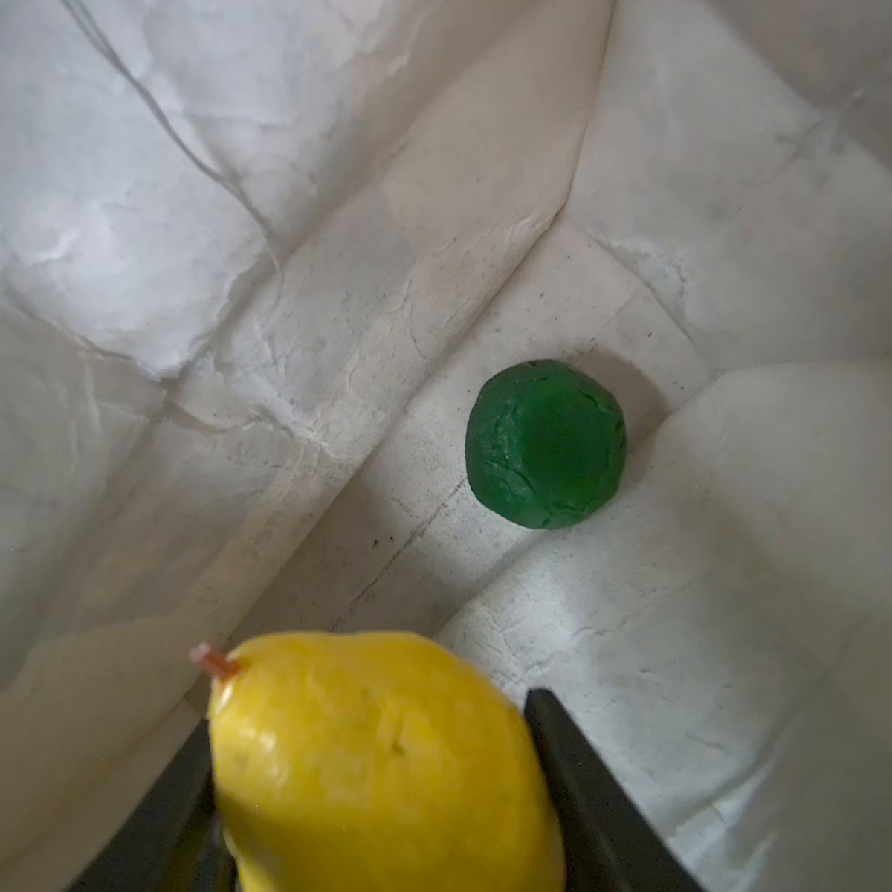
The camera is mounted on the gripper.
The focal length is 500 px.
To correct an aim that landed on the yellow pear when the green round fruit @ (546, 444) was the target, which way in the image should it move, left or right?
right
If a tool must reach the green round fruit @ (546, 444) from the side not facing the yellow pear, is that left or right, from the camera's view?
right
